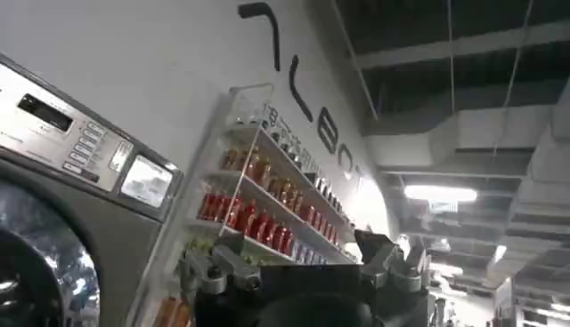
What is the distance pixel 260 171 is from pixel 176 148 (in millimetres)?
559

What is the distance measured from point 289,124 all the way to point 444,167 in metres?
3.328

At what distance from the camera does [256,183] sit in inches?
71.64

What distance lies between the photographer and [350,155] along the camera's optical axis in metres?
4.270

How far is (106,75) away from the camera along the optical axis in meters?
1.372

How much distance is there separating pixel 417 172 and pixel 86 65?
16.008ft

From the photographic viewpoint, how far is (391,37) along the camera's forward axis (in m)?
3.601

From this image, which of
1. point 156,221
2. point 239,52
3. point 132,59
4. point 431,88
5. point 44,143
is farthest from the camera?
point 431,88

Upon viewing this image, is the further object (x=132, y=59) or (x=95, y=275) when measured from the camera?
(x=132, y=59)

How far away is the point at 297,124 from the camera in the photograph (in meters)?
2.938

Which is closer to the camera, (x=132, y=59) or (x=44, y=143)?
(x=44, y=143)

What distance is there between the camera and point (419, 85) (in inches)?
175.93

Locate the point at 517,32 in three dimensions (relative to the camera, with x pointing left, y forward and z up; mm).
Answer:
(-2232, 2840, 1333)

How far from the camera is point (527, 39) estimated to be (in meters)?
2.870

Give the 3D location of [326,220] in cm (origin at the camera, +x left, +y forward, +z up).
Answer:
(-41.0, 320.4, -55.8)

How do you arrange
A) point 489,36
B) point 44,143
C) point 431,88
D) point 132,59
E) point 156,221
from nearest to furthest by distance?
point 44,143
point 156,221
point 132,59
point 489,36
point 431,88

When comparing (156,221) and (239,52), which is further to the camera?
(239,52)

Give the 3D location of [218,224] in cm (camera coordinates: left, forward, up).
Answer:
(41.0, 173.2, -32.3)

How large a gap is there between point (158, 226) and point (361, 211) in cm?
437.4

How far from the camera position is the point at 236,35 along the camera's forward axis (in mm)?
2115

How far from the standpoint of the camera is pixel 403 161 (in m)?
4.896

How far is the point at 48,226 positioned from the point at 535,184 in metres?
5.057

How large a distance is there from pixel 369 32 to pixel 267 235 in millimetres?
3069
